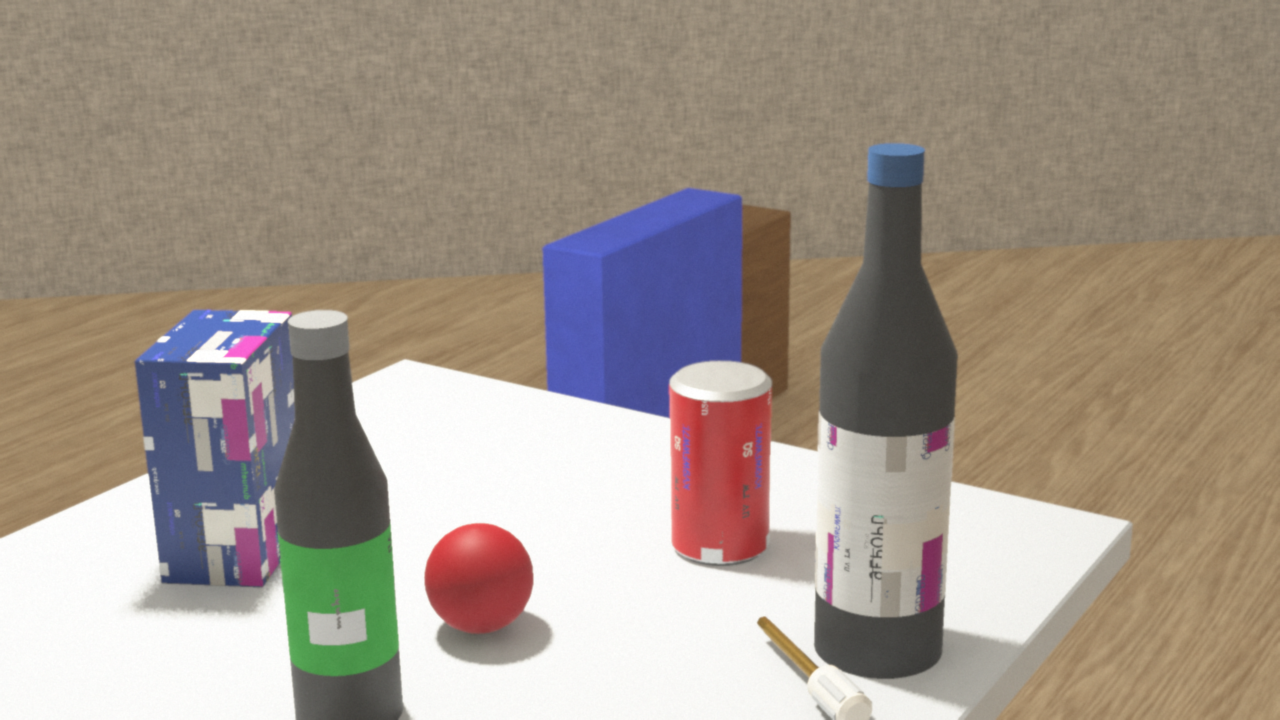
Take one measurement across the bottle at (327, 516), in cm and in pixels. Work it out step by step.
Physical span ≈ 5.9 cm
Edges: (277, 520), (389, 512)
Span in the image = √((389 − 277)² + (520 − 512)²) = 112 px
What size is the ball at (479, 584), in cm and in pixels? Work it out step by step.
Physical span ≈ 6.5 cm
Edges: (479, 523), (479, 633)
Span in the image = 633 − 523 = 110 px
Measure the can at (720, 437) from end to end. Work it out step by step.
Physical span ≈ 13.3 cm
Edges: (720, 361), (720, 565)
Span in the image = 565 − 361 = 204 px
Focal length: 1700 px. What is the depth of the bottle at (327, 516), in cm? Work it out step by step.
Distance = focal length × physical span / span in the image = 1700 × 5.9 / 112 = 89.6 cm
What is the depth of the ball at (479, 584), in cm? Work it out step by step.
Distance = focal length × physical span / span in the image = 1700 × 6.5 / 110 = 100.5 cm
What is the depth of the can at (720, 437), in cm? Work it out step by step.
Distance = focal length × physical span / span in the image = 1700 × 13.3 / 204 = 110.8 cm
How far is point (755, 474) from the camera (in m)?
1.10
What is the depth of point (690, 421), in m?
1.09
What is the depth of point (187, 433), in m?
1.06
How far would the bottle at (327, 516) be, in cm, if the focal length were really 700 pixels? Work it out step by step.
Distance = focal length × physical span / span in the image = 700 × 5.9 / 112 = 36.9 cm
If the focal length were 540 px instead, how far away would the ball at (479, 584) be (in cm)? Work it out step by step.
Distance = focal length × physical span / span in the image = 540 × 6.5 / 110 = 31.9 cm
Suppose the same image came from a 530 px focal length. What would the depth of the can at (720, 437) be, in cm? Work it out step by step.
Distance = focal length × physical span / span in the image = 530 × 13.3 / 204 = 34.6 cm
